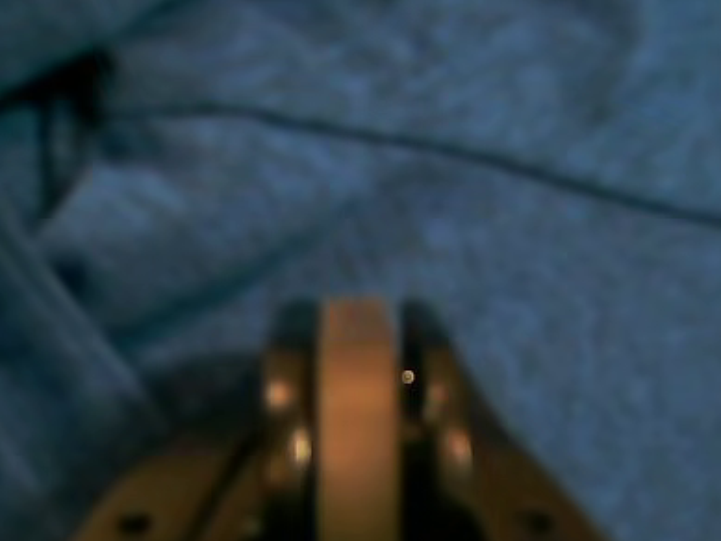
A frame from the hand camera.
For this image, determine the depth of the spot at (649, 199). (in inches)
5.4 inches
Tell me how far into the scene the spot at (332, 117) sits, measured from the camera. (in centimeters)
12.8 centimeters
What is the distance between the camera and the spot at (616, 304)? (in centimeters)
13.6 centimeters
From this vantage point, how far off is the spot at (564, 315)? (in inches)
5.3 inches
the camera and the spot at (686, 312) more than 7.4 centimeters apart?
yes
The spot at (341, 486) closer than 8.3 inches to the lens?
yes
